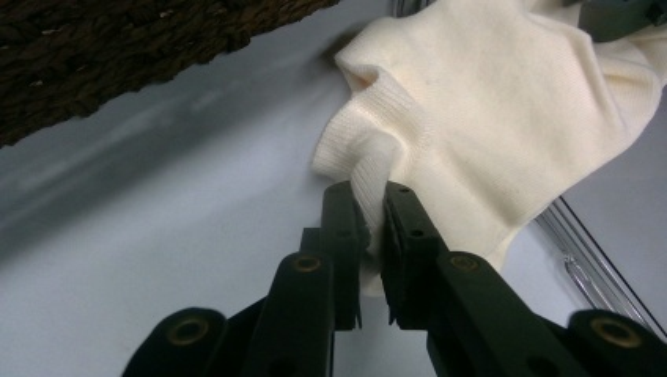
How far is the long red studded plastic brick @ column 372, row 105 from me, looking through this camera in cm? No long red studded plastic brick visible.
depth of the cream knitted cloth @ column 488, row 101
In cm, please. About 10.6 cm.
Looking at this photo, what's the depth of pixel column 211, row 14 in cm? About 10.1 cm.
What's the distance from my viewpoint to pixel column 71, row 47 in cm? About 8.4 cm.
